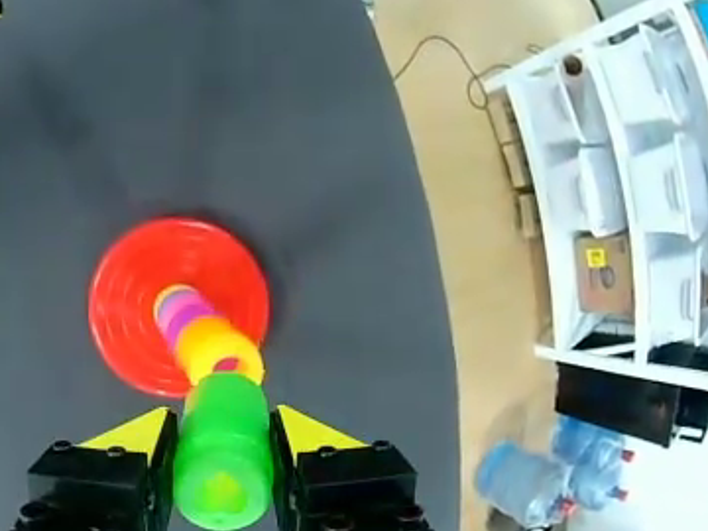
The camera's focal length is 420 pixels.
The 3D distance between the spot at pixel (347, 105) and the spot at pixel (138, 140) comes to two hundred thirty millimetres.
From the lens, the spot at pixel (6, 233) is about two hundred ninety millimetres away.
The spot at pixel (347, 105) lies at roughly four hundred forty-seven millimetres from the camera.
